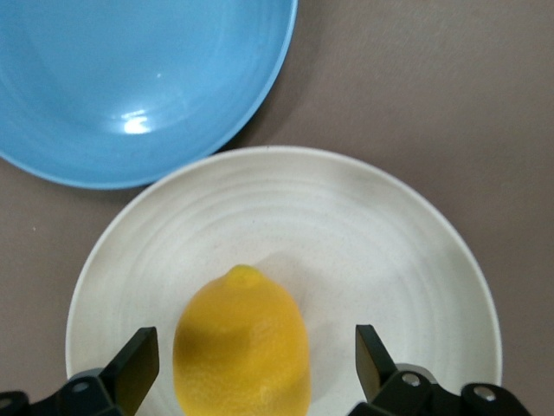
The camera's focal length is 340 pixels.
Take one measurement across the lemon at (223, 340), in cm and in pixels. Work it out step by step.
Real size ≈ 6.0 cm
Endpoints: (174, 340), (307, 340)
Size in the image = 307 - 174 = 133 px
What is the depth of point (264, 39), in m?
0.169
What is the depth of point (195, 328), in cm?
14.4
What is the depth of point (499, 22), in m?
0.176
